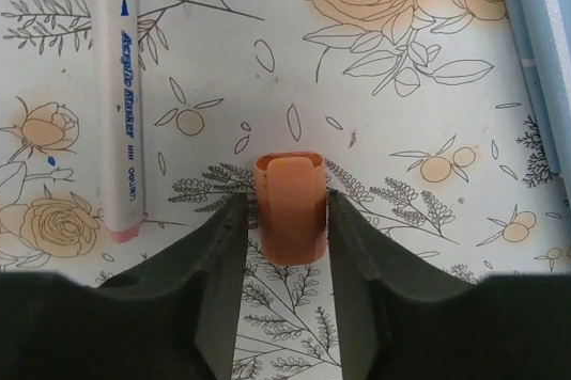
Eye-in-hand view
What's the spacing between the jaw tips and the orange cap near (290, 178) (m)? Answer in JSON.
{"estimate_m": 0.016}
